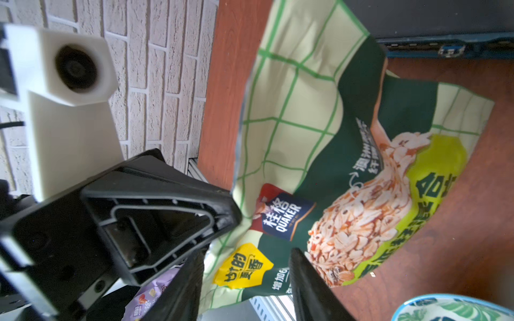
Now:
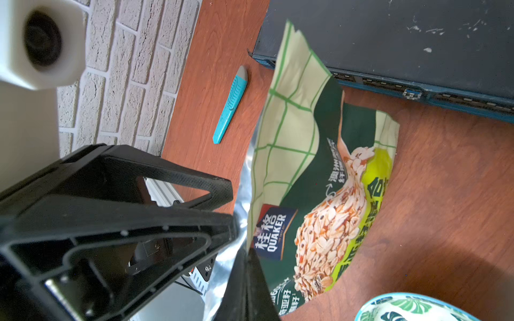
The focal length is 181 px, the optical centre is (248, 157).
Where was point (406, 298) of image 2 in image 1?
[459, 302]
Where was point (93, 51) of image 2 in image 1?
[134, 73]
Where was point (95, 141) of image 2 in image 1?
[144, 149]
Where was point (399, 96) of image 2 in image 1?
[437, 56]
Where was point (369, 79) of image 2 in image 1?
[394, 44]
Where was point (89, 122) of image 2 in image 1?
[137, 134]
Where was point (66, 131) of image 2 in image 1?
[122, 144]
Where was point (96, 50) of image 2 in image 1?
[136, 72]
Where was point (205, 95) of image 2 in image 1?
[229, 94]
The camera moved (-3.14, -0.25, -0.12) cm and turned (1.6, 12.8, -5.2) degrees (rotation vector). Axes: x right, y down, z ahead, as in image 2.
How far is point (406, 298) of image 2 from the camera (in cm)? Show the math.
Same point in image 1: (459, 302)
Lens distortion: small, but non-square pixels can throw off triangulation
Estimated depth ≈ 17.3 cm
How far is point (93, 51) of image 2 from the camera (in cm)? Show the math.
Same point in image 1: (134, 73)
Lens distortion: small, but non-square pixels can throw off triangulation
Estimated depth ≈ 41.6 cm
